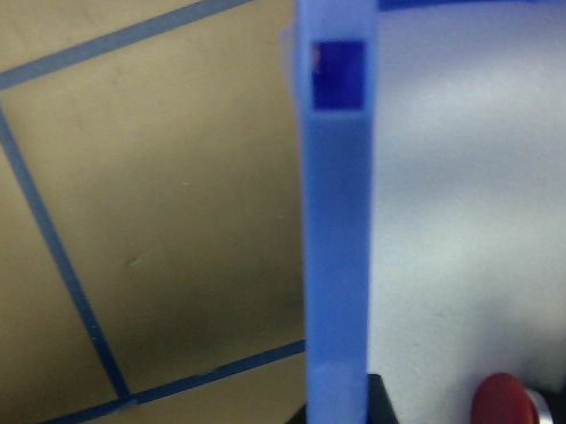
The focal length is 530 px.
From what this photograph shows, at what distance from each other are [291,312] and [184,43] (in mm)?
192

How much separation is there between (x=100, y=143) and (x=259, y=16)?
13.0cm

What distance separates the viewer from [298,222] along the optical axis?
0.36 metres

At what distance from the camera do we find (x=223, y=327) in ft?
1.22

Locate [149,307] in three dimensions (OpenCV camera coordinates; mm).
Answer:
(-94, 67, 369)

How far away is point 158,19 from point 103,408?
0.896ft

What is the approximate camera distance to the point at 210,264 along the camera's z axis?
1.193 feet

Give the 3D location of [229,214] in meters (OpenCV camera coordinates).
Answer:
(-0.036, 0.002, 0.357)

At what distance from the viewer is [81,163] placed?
13.72 inches

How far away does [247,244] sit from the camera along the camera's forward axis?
361 mm

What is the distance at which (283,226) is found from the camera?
1.179 feet

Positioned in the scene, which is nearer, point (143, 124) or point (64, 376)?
point (143, 124)

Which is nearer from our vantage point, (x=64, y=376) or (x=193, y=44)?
(x=193, y=44)

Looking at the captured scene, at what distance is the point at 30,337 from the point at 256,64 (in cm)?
24.5

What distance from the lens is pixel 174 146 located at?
0.35 m

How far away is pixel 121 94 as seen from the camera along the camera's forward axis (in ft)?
1.12

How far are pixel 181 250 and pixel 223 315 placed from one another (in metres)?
0.06

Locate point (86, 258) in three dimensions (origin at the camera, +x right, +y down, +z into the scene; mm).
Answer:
(-134, 32, 361)

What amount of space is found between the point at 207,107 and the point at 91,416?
240 mm

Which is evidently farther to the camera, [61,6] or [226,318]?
[226,318]

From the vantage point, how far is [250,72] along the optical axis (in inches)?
13.35
